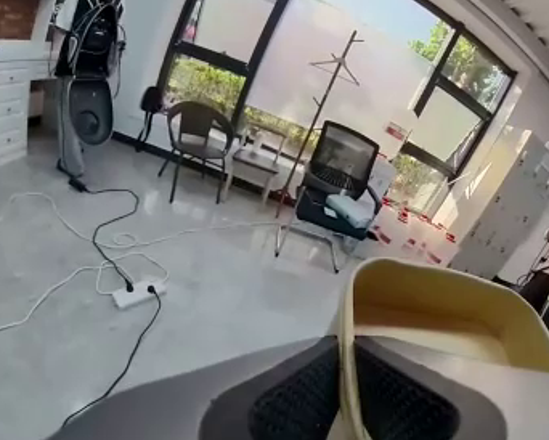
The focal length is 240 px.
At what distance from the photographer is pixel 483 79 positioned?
182.4 cm

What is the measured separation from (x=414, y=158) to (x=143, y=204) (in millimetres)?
2629

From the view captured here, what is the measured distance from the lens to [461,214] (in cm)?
207.4

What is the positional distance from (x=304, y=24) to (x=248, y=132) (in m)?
1.18

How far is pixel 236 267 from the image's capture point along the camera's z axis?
1.47 metres

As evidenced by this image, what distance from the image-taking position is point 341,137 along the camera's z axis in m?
1.66

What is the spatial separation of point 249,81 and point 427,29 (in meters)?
1.90

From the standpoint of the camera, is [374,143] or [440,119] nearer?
[374,143]

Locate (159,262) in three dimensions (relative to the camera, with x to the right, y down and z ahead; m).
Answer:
(-0.617, 0.221, 1.296)

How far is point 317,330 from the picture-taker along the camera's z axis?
1.24 m

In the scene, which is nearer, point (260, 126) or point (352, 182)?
point (352, 182)

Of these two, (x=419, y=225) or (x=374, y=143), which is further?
(x=419, y=225)

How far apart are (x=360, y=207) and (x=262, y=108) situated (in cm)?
148.3

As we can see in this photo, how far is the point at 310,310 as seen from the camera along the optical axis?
134.3 centimetres

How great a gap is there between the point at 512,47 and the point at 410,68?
117.5 cm

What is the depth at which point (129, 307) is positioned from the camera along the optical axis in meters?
1.01

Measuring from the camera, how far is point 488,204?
5.692ft

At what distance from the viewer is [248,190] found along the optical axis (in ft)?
7.92

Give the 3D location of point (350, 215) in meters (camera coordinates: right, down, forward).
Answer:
(0.476, -0.026, 1.473)

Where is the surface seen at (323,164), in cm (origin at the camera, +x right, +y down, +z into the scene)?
(33.8, -40.0, 168.5)

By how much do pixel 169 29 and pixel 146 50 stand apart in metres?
0.28
